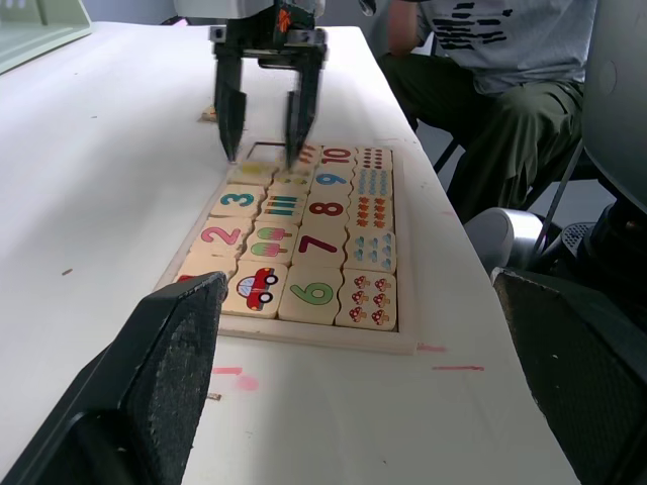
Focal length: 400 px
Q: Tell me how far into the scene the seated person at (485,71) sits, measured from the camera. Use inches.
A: 38 in
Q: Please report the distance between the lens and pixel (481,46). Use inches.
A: 38 in
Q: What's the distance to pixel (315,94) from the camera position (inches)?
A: 12 in
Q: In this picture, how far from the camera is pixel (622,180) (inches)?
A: 10 in
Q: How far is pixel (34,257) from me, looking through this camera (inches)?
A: 9 in
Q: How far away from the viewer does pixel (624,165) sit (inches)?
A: 10 in
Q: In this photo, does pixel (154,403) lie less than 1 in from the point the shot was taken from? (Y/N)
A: N
